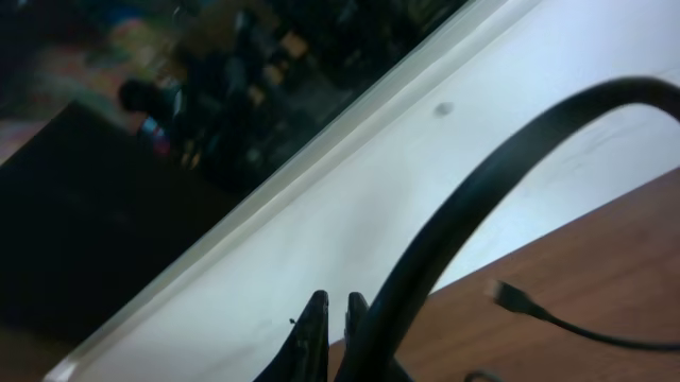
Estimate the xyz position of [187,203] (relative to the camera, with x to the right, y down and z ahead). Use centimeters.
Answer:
(-61.8, 5.7, 142.1)

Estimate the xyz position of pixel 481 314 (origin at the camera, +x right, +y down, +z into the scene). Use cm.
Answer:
(24.7, 21.4, 58.7)

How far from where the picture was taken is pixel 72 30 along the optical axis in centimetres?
139.5

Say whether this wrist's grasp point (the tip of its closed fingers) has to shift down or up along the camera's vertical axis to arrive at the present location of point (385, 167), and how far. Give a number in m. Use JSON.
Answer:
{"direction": "up", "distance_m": 0.065}

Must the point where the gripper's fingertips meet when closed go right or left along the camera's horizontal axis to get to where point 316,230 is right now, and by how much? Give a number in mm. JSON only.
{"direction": "left", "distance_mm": 33}

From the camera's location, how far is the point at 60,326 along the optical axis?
3.033ft

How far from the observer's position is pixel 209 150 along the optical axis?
1.807 meters

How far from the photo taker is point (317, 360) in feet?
0.205

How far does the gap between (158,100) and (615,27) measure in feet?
5.621

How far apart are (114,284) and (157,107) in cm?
91.2

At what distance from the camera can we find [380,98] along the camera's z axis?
0.436 meters

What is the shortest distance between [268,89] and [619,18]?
145.2cm

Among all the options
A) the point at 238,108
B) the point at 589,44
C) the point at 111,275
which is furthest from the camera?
the point at 238,108

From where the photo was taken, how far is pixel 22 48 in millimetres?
1379

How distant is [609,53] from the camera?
38.6 cm

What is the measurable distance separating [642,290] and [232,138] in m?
1.673

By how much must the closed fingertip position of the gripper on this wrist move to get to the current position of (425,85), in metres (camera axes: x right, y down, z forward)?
(0.105, -0.158, 0.313)

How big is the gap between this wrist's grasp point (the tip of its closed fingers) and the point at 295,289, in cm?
56.9

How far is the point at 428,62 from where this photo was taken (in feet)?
1.328

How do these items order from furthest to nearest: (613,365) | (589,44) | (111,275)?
(111,275)
(613,365)
(589,44)

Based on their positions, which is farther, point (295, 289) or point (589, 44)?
point (295, 289)

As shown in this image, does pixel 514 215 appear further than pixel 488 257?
No

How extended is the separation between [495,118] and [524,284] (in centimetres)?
30.1

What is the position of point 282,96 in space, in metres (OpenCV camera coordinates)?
(-0.266, -0.451, 1.664)

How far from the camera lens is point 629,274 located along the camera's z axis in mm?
474

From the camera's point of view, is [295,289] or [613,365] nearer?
[613,365]

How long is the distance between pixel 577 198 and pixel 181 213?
130.7cm
